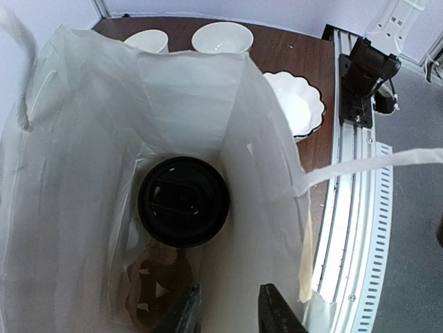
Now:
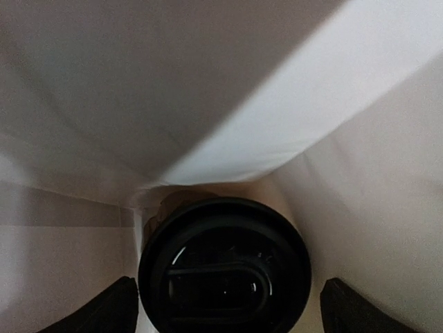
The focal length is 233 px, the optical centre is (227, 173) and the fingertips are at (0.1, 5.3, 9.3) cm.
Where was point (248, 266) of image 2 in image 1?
[196, 186]
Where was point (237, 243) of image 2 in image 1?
[193, 176]
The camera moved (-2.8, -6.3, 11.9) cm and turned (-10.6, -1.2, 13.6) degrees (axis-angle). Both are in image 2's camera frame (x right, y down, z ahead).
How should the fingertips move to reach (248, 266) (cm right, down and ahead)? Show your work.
Match in image 1: (196, 186)
Lens distortion: small
With the camera's turn undone = (196, 186) rotated by (10.6, 1.2, -13.6) degrees = (200, 150)
Parallax in y = 150 - 266 = -116 px
Pixels from centre = 150 - 173 = -23 px
Depth = (focal length * move down - pixels from centre * move ahead) / parallax = (233 * (-6.3) - (-23) * 11.9) / (-116) = (-1467.9 - (-273.7)) / (-116) = -1194.2 / (-116) = 10.3 cm
Right of the camera ≈ 1.0 cm
Down from the camera ≈ 4.3 cm
Offset = (right, down, depth) - fingertips = (1.0, 4.3, 10.3) - (0.1, 5.3, 9.3) = (0.9, -1.0, 1.0) cm
Between the fingers? maybe
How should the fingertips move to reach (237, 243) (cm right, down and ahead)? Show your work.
Match in image 1: (193, 176)
Lens distortion: small
With the camera's turn undone = (193, 176) rotated by (10.6, 1.2, -13.6) degrees = (194, 140)
Parallax in y = 140 - 243 = -103 px
Pixels from centre = 140 - 173 = -33 px
Depth = (focal length * move down - pixels from centre * move ahead) / parallax = (233 * (-6.3) - (-33) * 11.9) / (-103) = (-1467.9 - (-392.7)) / (-103) = -1075.2 / (-103) = 10.4 cm
Right of the camera = (x - centre x) * depth / focal length = (237 - 227) * 10.4 / 233 = 0.4 cm
Down from the camera = (y - centre y) * depth / focal length = (243 - 173) * 10.4 / 233 = 3.1 cm
Offset = (right, down, depth) - fingertips = (0.4, 3.1, 10.4) - (0.1, 5.3, 9.3) = (0.3, -2.2, 1.1) cm
Between the fingers? no
